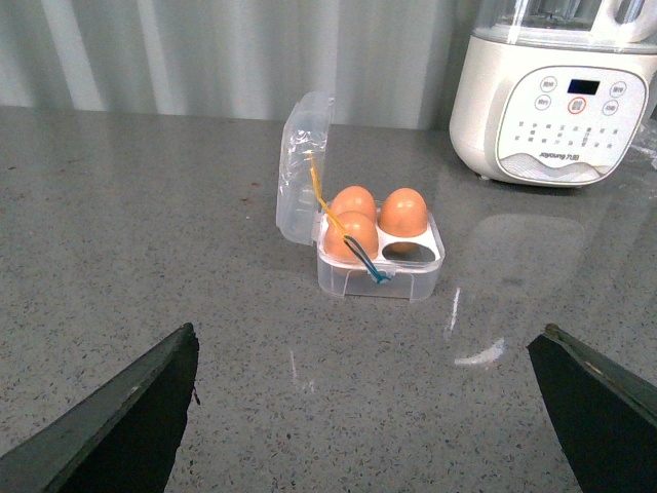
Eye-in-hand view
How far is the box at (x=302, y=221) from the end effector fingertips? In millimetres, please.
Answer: 207
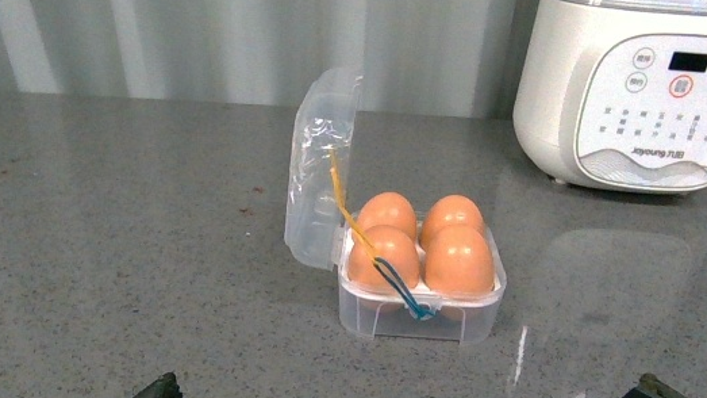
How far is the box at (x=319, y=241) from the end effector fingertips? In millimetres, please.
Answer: 208
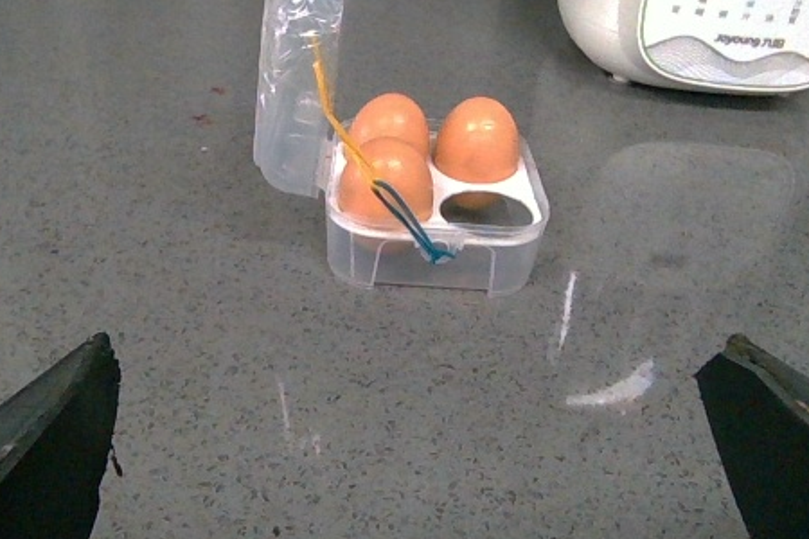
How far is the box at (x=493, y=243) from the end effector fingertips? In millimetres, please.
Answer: 211
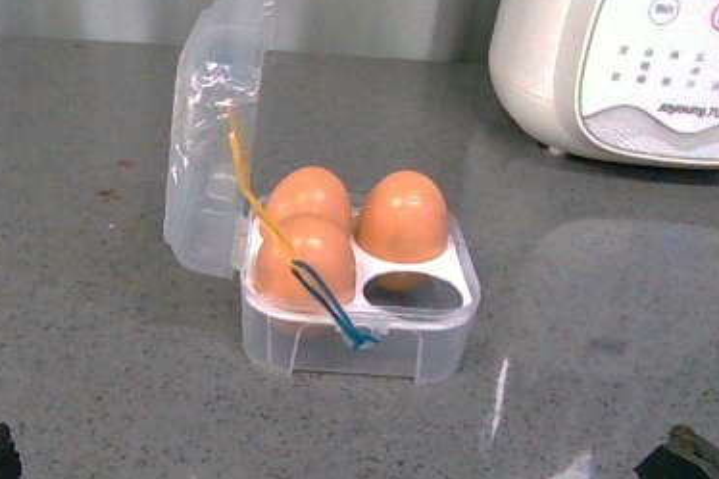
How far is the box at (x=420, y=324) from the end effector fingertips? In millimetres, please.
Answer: 210
